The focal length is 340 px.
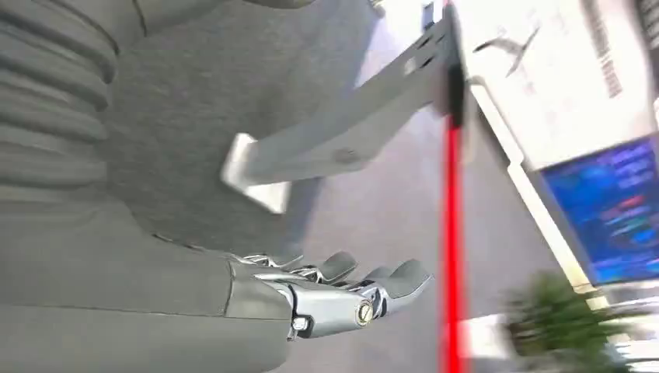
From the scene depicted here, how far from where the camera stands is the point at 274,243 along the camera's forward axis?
1.620 metres

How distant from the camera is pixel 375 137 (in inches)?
45.03

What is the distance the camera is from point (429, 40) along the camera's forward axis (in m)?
0.968

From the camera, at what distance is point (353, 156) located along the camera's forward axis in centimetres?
123.1

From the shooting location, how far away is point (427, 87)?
3.127 ft

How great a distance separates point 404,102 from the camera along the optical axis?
1002mm
